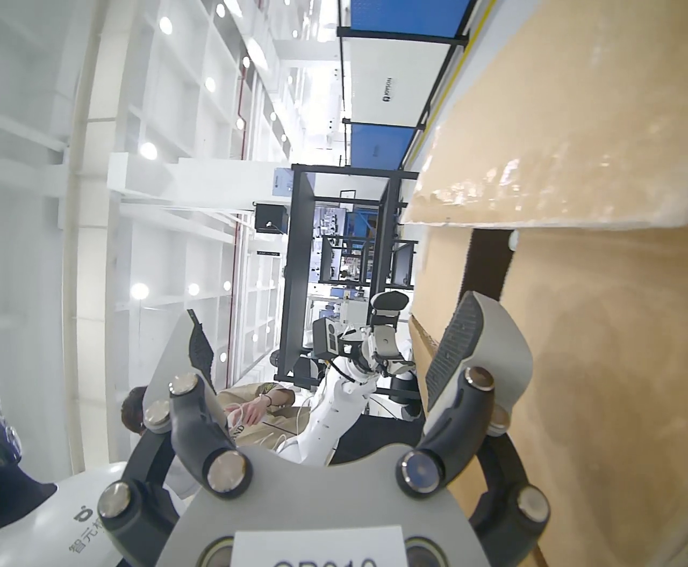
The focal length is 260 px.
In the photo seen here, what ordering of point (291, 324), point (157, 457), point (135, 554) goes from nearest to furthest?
point (135, 554) < point (157, 457) < point (291, 324)

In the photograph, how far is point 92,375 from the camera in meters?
3.366

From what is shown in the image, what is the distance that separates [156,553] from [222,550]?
0.020 metres

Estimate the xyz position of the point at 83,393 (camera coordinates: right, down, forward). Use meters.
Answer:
(-3.370, 1.561, 3.389)

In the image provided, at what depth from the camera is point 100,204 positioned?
10.289ft

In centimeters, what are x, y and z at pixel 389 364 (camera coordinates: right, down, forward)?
(8.3, 12.9, 38.9)

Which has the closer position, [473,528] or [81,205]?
[473,528]

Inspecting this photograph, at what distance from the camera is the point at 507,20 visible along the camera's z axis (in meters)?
1.455

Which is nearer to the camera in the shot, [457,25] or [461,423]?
[461,423]

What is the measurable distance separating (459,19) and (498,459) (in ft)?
9.822

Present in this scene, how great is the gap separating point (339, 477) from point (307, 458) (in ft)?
2.143

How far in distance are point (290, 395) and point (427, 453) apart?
1030 mm

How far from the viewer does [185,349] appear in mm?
92

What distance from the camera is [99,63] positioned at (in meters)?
2.867

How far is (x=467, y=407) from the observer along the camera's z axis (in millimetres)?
67

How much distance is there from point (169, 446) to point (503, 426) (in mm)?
98

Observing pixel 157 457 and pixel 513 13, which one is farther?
pixel 513 13

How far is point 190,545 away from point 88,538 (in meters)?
0.424

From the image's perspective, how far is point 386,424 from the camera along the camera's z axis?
2.859 feet

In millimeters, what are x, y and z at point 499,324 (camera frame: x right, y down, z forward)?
(52, 15, 80)

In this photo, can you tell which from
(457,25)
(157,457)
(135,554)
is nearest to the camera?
(135,554)

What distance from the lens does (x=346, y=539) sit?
0.045 meters

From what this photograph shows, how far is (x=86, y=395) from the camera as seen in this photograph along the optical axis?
11.123ft
